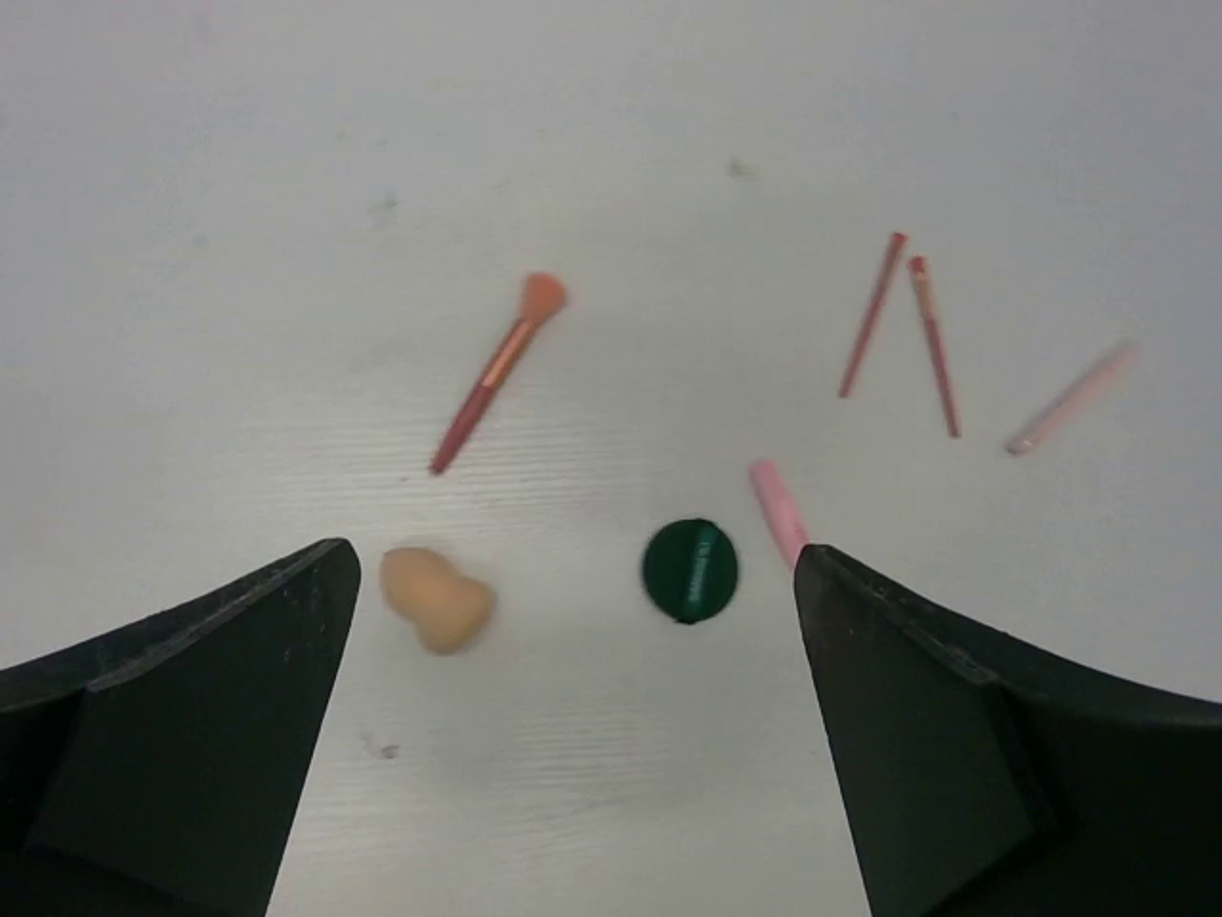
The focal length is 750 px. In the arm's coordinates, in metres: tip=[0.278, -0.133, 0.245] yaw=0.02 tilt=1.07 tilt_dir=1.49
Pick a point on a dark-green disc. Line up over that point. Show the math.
Dark-green disc: pixel (690, 568)
Going straight down, the gripper lands at: (513, 587)
Gap right in the picture ≈ 0.088 m
Gap up in the picture ≈ 0.010 m
Picture right, in the arm's axes = (cos(yaw), sin(yaw)) = (cos(0.02), sin(0.02)) = (1.000, 0.020)
Picture up, in the arm's axes = (-sin(yaw), cos(yaw)) = (-0.020, 1.000)
Move = gap right × picture right + gap up × picture up = 0.088 × (1.000, 0.020) + 0.010 × (-0.020, 1.000) = (0.088, 0.012) m
Goal = tip + move = (0.278, -0.133) + (0.088, 0.012) = (0.366, -0.121) m
Length of the move = √(0.088² + 0.012²) = 0.089 m
Already lined up (within 0.02 m)? 0.089 ≥ 0.02, so no
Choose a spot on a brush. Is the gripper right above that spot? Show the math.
Brush: pixel (545, 295)
Going straight down, the gripper lands at: (513, 587)
Gap right in the picture ≈ 0.012 m
Gap up in the picture ≈ 0.151 m
Picture right, in the arm's axes = (cos(yaw), sin(yaw)) = (cos(0.02), sin(0.02)) = (1.000, 0.020)
Picture up, in the arm's axes = (-sin(yaw), cos(yaw)) = (-0.020, 1.000)
Move = gap right × picture right + gap up × picture up = 0.012 × (1.000, 0.020) + 0.151 × (-0.020, 1.000) = (0.009, 0.151) m
Goal = tip + move = (0.278, -0.133) + (0.009, 0.151) = (0.287, 0.018) m
Length of the move = √(0.009² + 0.151²) = 0.151 m
Lined up (within 0.02 m)? 0.151 ≥ 0.02, so no
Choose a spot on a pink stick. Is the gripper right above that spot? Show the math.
Pink stick: pixel (1104, 373)
Going straight down, the gripper lands at: (513, 587)
Gap right in the picture ≈ 0.344 m
Gap up in the picture ≈ 0.126 m
Picture right, in the arm's axes = (cos(yaw), sin(yaw)) = (cos(0.02), sin(0.02)) = (1.000, 0.020)
Picture up, in the arm's axes = (-sin(yaw), cos(yaw)) = (-0.020, 1.000)
Move = gap right × picture right + gap up × picture up = 0.344 × (1.000, 0.020) + 0.126 × (-0.020, 1.000) = (0.341, 0.133) m
Goal = tip + move = (0.278, -0.133) + (0.341, 0.133) = (0.619, 0.000) m
Length of the move = √(0.341² + 0.133²) = 0.366 m
Lined up (within 0.02 m)? 0.366 ≥ 0.02, so no
